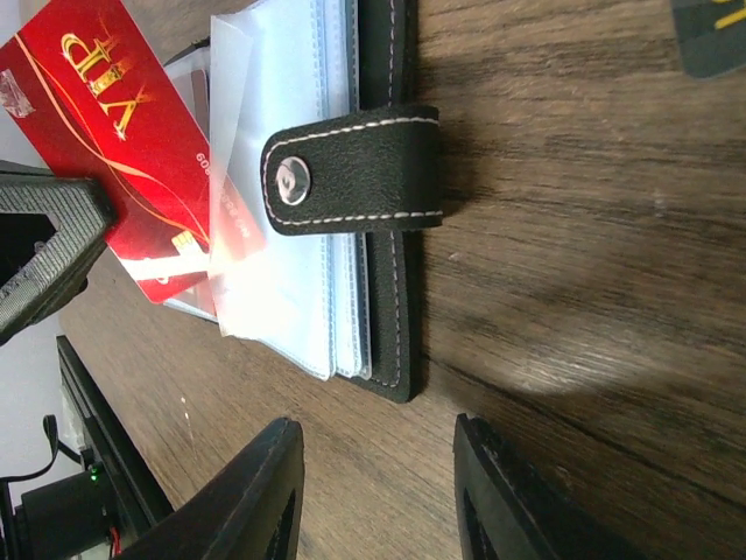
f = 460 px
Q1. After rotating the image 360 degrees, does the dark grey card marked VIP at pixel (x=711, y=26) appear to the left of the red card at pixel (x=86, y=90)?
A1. no

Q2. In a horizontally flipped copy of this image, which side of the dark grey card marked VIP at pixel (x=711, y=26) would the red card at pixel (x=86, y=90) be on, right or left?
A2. right

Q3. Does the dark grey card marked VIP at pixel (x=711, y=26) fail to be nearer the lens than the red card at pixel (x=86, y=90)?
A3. no

